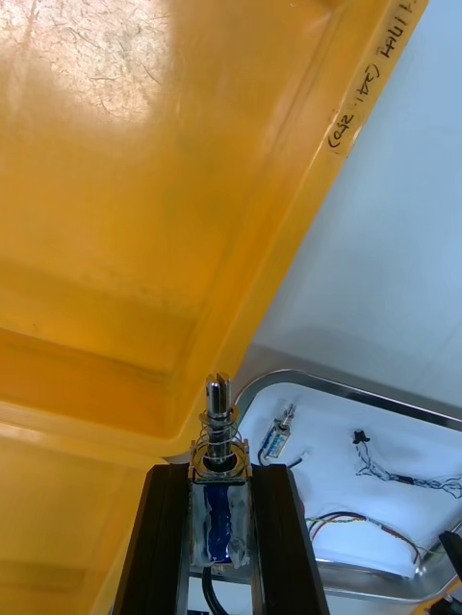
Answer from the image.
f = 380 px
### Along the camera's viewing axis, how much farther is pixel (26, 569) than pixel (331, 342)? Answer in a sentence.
Pixel (26, 569) is more remote from the camera than pixel (331, 342) by 7.4 cm.

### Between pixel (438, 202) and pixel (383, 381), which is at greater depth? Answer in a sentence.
Of pixel (438, 202) and pixel (383, 381), the one sitting further away is pixel (383, 381).

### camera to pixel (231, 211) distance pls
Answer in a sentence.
Along the camera's viewing axis, pixel (231, 211) is 25.5 cm out.

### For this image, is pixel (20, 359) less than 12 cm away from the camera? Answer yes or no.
no

